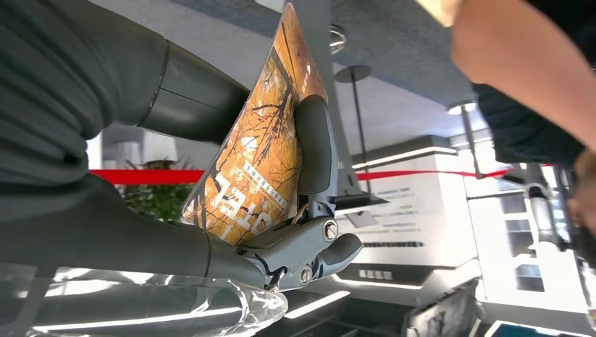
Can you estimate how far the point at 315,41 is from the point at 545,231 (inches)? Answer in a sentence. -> As the crow flies, the point at 545,231 to the point at 315,41 is 58in.
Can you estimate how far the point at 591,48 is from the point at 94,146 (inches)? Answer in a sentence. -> As the crow flies, the point at 94,146 to the point at 591,48 is 122in.
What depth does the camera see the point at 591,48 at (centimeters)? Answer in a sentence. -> The point at 591,48 has a depth from the camera of 60cm.
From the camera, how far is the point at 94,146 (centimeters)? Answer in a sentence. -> The distance from the camera to the point at 94,146 is 268cm.
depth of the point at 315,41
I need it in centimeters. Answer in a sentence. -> The distance from the camera to the point at 315,41 is 138cm.
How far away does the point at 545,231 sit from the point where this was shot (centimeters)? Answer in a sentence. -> The point at 545,231 has a depth from the camera of 156cm.
